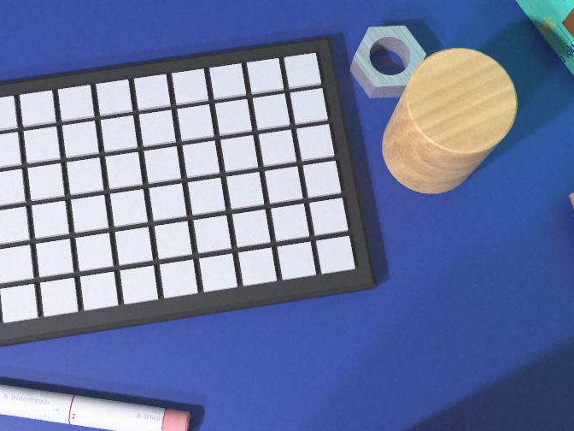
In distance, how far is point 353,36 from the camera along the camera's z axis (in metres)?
0.501

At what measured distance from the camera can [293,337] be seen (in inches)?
18.27

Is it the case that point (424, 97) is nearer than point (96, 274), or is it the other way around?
point (424, 97)

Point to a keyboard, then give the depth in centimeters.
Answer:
(112, 200), 45.7 centimeters

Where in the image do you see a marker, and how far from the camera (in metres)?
(69, 408), 0.438 metres

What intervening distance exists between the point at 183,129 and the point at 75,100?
0.182 ft

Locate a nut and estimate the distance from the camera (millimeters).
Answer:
[395, 44], 490 millimeters

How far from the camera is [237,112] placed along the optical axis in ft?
1.543

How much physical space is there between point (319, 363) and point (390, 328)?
0.039 m

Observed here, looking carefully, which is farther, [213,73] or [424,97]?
[213,73]

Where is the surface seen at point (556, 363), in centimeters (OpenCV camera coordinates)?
(13.1, 7.2, 46.8)

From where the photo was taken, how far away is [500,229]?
0.481m

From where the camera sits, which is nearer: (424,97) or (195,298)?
(424,97)

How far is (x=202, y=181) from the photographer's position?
0.461 m

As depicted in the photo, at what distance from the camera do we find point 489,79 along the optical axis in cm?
42.0

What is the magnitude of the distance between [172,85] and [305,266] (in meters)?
0.113

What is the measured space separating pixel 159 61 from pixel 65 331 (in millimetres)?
143

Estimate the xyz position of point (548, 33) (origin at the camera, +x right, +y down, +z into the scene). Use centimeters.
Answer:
(13.6, -9.4, 49.9)

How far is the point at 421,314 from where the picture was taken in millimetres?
470

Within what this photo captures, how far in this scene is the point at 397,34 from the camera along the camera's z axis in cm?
48.4

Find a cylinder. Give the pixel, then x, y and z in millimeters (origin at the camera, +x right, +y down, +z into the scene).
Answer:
(448, 120), at (70, -41, 415)
